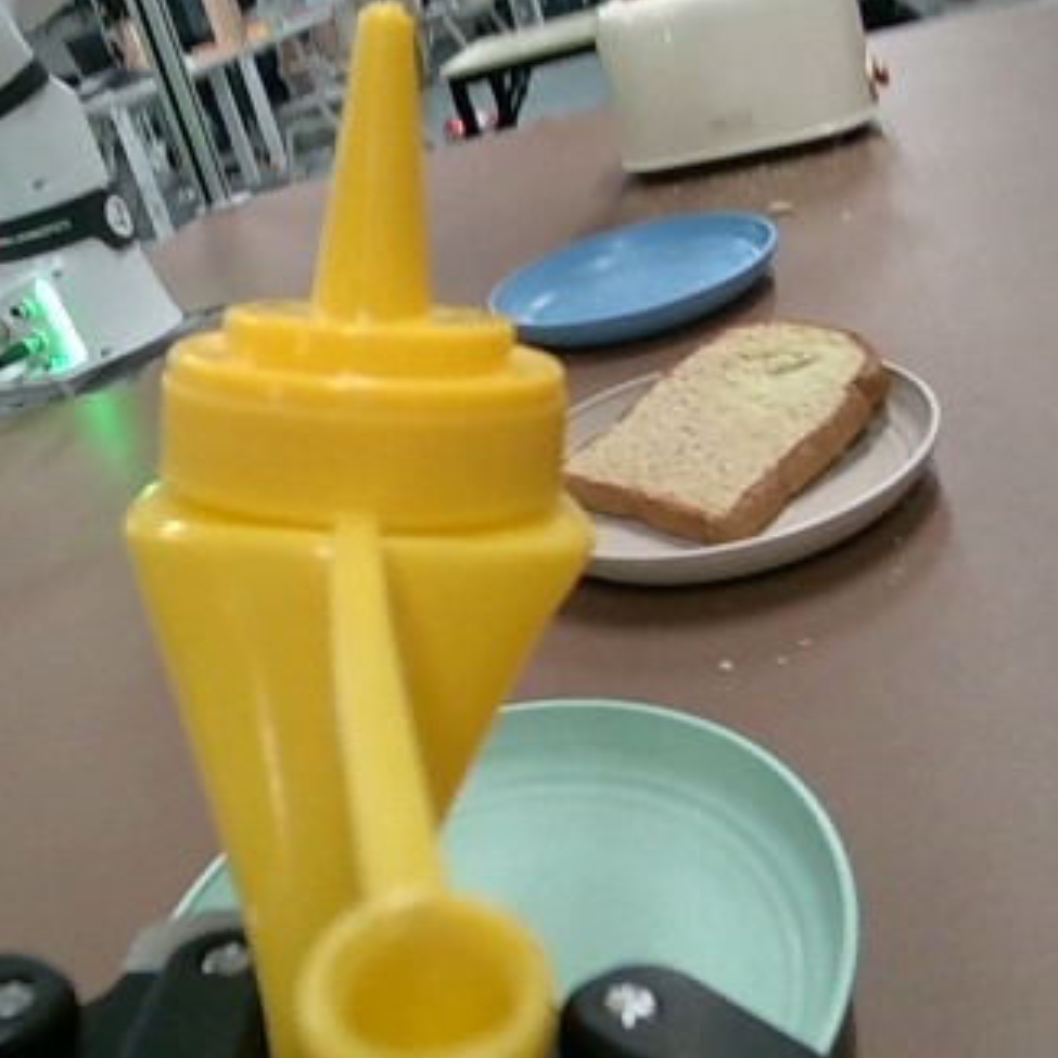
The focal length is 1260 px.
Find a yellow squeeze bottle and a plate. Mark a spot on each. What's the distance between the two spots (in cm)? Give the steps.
Yellow squeeze bottle: pixel (356, 538), depth ≈ 12.0 cm
Plate: pixel (646, 838), depth ≈ 37.7 cm
Gap across the image ≈ 13.4 cm
Depth gap = 37.7 - 12.0 = 25.7 cm
Distance = √(gap across the image² + depth gap²) = √(13.4² + 25.7²) = 29.0 cm
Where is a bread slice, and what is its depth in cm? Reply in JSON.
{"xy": [776, 398], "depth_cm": 57.9}
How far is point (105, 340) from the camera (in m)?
1.101
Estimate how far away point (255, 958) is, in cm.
11.5
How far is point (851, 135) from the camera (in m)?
1.138
